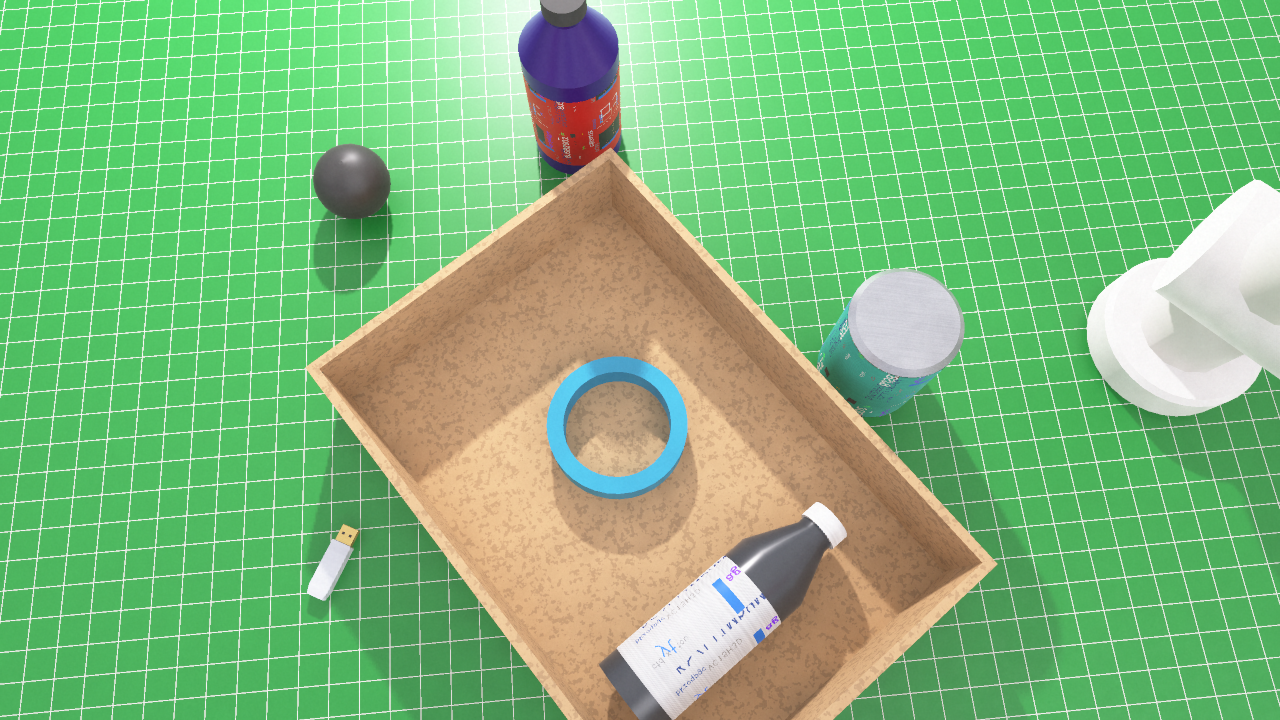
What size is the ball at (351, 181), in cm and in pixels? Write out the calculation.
Physical size ≈ 5.5 cm
Edge pixels: (313, 181), (390, 181)
Apparent size = 390 − 313 = 77 px
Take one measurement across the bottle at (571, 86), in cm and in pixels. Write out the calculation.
Physical size ≈ 6.7 cm
Edge pixels: (525, 88), (619, 84)
Apparent size = √((619 − 525)² + (88 − 84)²) = 94 px
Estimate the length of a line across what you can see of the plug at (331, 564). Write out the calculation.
Physical size ≈ 5.1 cm
Edge pixels: (315, 596), (351, 527)
Apparent size = √((351 − 315)² + (596 − 527)²) = 78 px
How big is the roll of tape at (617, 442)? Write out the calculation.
Physical size ≈ 10.2 cm
Edge pixels: (617, 356), (617, 498)
Apparent size = 498 − 356 = 142 px
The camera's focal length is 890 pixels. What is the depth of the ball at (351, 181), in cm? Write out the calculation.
Distance from the camera = focal length × physical size ÷ apparent size = 890 × 5.5 ÷ 77 = 63.6 cm
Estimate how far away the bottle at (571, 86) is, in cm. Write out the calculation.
Distance from the camera = focal length × physical size ÷ apparent size = 890 × 6.7 ÷ 94 = 63.4 cm
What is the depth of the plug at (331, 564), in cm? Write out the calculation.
Distance from the camera = focal length × physical size ÷ apparent size = 890 × 5.1 ÷ 78 = 58.2 cm
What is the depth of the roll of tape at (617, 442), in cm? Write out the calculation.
Distance from the camera = focal length × physical size ÷ apparent size = 890 × 10.2 ÷ 142 = 63.9 cm
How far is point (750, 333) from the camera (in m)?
0.627
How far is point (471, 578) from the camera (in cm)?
54.4
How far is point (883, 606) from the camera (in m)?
0.609
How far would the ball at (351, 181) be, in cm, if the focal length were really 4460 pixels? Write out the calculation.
Distance from the camera = focal length × physical size ÷ apparent size = 4460 × 5.5 ÷ 77 = 318.6 cm
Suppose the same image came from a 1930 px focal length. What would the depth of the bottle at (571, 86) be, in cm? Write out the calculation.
Distance from the camera = focal length × physical size ÷ apparent size = 1930 × 6.7 ÷ 94 = 137.6 cm
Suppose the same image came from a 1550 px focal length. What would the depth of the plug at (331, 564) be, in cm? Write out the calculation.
Distance from the camera = focal length × physical size ÷ apparent size = 1550 × 5.1 ÷ 78 = 101.3 cm
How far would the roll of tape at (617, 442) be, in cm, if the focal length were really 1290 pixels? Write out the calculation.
Distance from the camera = focal length × physical size ÷ apparent size = 1290 × 10.2 ÷ 142 = 92.7 cm
